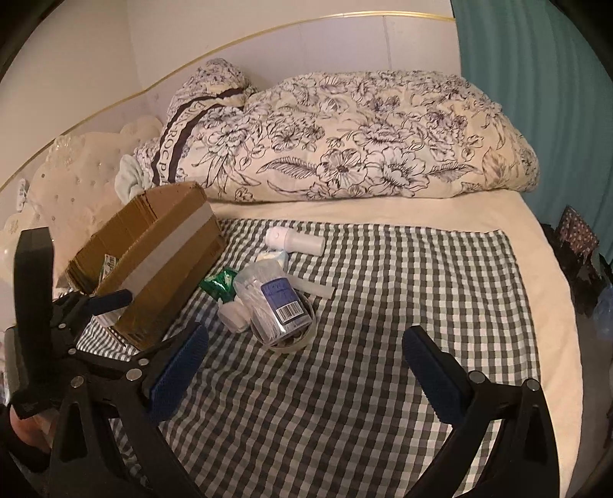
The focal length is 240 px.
greater camera distance (the spot at pixel column 437, row 117, the spot at pixel column 344, row 307): the spot at pixel column 437, row 117
depth to the floral quilt at pixel column 364, row 146: 44.5 centimetres
the spot at pixel column 302, row 281 camera range: 34.4 centimetres
the spot at pixel column 266, row 166 distance to camera: 48.8 centimetres
distance the spot at pixel column 273, row 111 to the floral quilt at pixel column 364, row 146: 27.0 centimetres
measured depth of the spot at pixel column 273, row 111: 53.1 centimetres
the spot at pixel column 287, row 156 camera range: 47.6 centimetres
depth at the spot at pixel column 116, row 258: 39.8 centimetres
